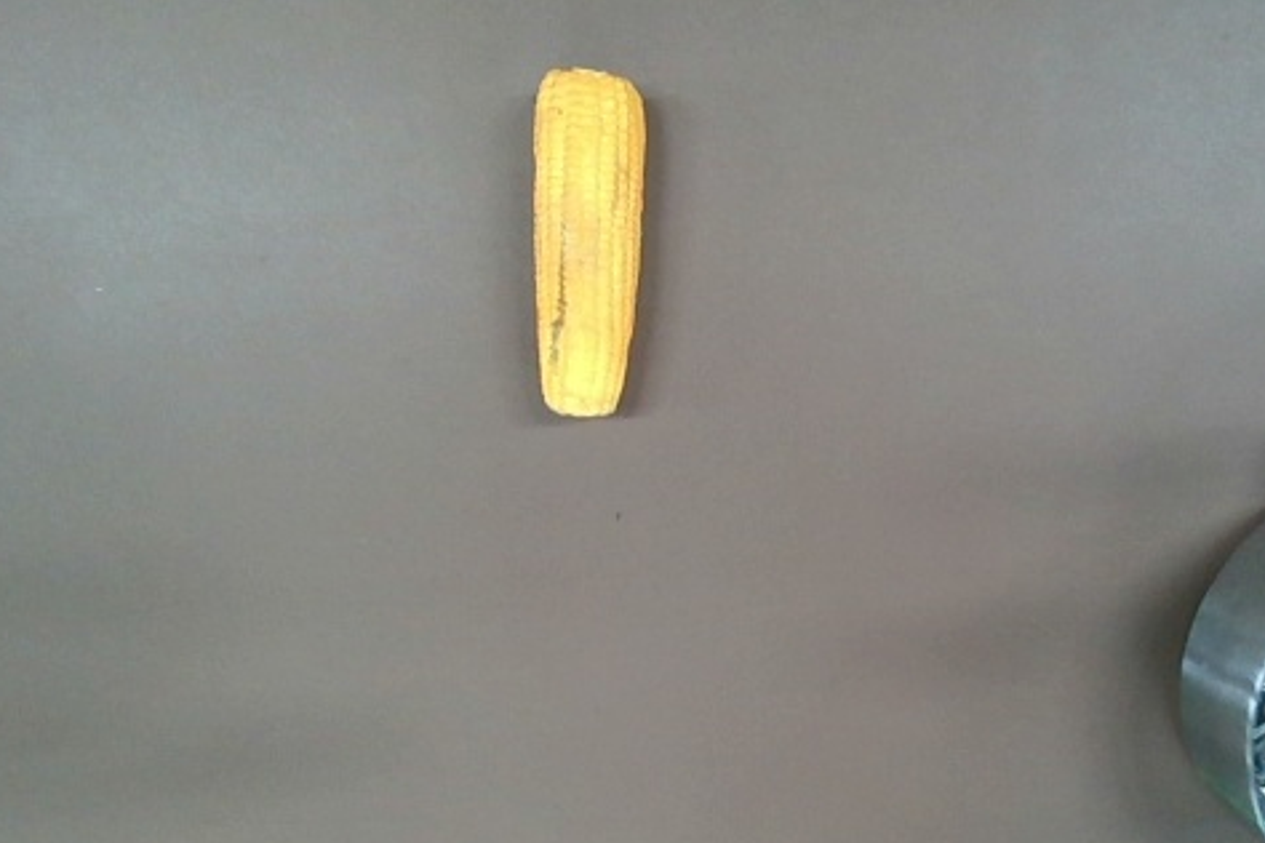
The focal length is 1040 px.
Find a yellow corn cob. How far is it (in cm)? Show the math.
Pixel: (588, 124)
Edge pixels: (589, 70), (589, 414)
Size in the image = 414 − 70 = 344 px
Real size ≈ 15.1 cm
Distance from the camera = focal length × real size ÷ size in the image = 1040 × 15.1 ÷ 344 = 45.7 cm
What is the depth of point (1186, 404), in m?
0.540
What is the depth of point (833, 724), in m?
0.579
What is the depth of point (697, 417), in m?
0.531
